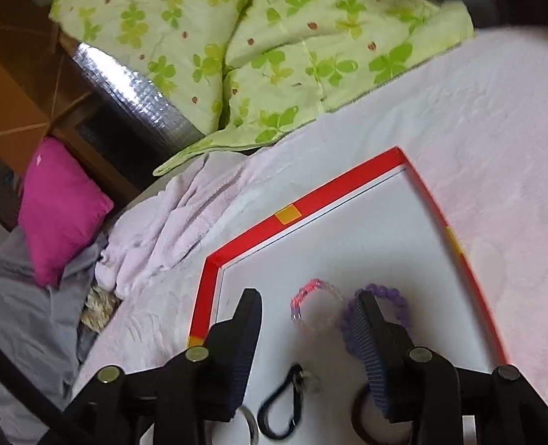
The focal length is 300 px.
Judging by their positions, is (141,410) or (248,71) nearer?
(141,410)

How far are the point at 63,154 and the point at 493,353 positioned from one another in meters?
1.022

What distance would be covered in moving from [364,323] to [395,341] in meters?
0.015

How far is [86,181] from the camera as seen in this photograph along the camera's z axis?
745mm

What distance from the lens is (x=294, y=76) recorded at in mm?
614

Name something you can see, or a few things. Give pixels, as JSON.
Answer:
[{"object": "purple bracelet", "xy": [392, 299]}, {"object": "pink bracelet", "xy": [316, 299]}]

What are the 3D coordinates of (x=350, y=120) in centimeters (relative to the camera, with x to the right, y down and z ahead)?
(11.4, -15.5, 43.2)

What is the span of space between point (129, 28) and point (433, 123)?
84.9 cm

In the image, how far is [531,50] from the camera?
0.252 m

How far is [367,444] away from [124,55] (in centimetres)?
101.0

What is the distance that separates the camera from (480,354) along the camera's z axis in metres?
0.139

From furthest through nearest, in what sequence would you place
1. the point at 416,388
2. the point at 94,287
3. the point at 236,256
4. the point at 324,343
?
1. the point at 94,287
2. the point at 236,256
3. the point at 324,343
4. the point at 416,388

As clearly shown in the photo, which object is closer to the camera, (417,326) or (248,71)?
(417,326)

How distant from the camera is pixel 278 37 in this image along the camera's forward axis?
23.77 inches

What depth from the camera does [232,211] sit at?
1.686 feet

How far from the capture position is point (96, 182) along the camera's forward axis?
831 millimetres

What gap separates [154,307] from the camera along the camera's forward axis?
478 mm

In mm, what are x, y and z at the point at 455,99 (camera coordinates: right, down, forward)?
(222, -154, 305)
